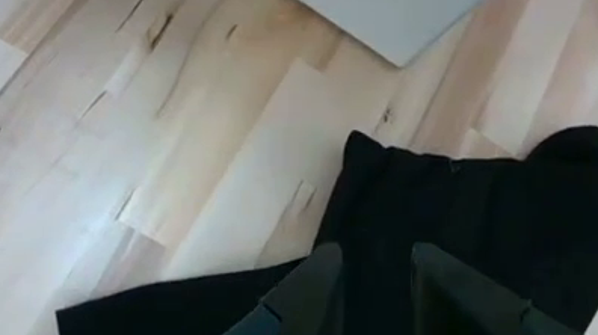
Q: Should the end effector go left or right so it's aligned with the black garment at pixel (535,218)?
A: Right
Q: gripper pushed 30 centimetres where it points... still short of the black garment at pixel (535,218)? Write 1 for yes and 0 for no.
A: 0
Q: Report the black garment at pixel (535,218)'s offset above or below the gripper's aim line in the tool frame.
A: Down: 8.7 centimetres
